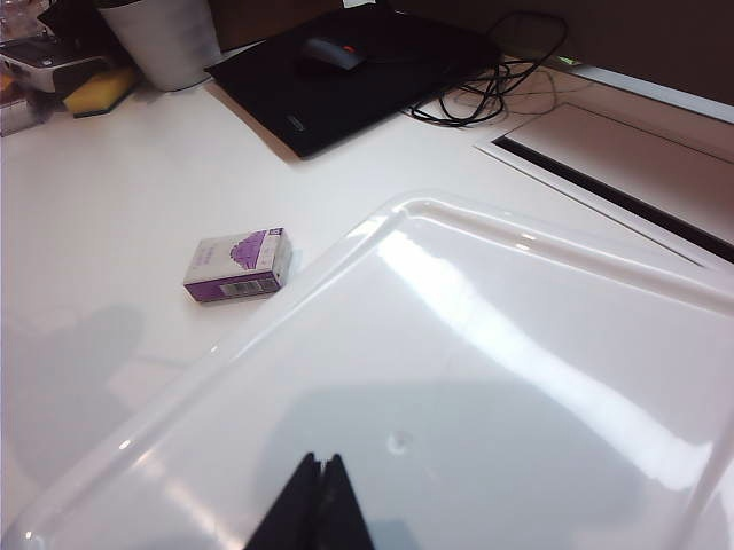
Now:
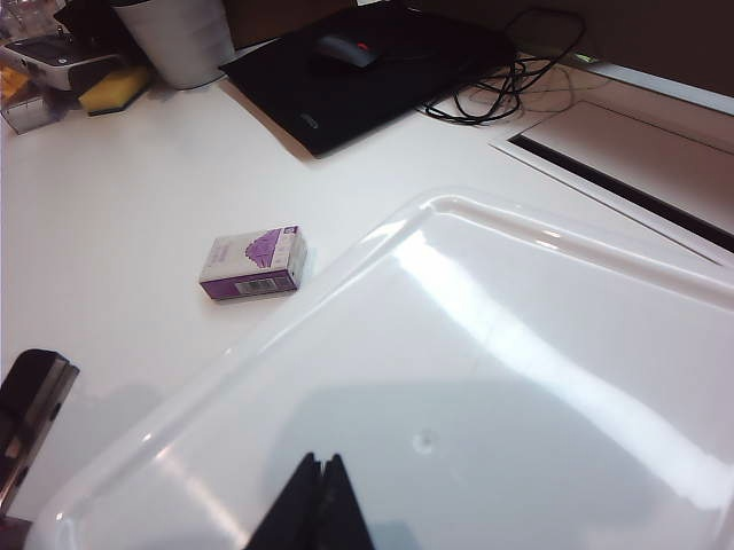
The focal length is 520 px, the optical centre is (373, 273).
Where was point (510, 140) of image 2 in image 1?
[494, 142]
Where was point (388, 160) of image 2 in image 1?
[373, 162]
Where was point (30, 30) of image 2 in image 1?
[14, 31]
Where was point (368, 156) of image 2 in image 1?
[354, 158]
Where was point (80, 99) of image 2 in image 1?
[65, 101]
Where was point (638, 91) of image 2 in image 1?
[619, 93]
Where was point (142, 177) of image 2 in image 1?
[127, 179]
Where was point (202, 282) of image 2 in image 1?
[186, 284]
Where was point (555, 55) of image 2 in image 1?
[538, 58]
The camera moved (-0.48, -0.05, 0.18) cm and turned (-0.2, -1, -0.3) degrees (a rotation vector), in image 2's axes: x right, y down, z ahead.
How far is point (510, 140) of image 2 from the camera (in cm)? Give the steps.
In image 1: (494, 142)
Lens distortion: small
Without the rotation = (494, 142) rotated by (0.2, 1, 0.3) degrees = (504, 140)
Shift in x = 504 - 510 = -6 px, too small to triangulate
Depth by eye ≈ 49.7 cm
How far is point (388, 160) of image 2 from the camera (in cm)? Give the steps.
In image 1: (373, 162)
Lens distortion: small
Without the rotation = (373, 162) rotated by (0.2, 1, 0.3) degrees = (383, 160)
Shift in x = 383 - 388 = -5 px, too small to triangulate
Depth by eye ≈ 52.3 cm
